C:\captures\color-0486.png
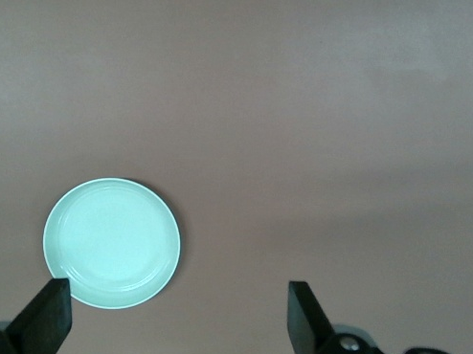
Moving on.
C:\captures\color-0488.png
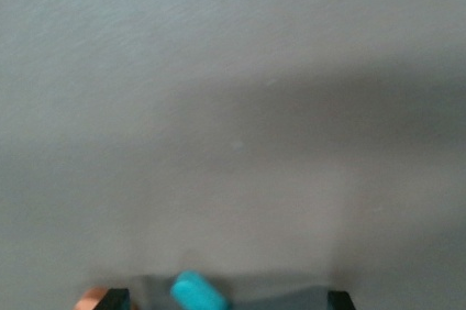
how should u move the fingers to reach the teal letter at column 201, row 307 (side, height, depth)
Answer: 10 millimetres left / 6 millimetres up / 11 millimetres back
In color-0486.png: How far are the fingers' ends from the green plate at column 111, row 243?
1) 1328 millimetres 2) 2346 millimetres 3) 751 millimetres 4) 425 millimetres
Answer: 4
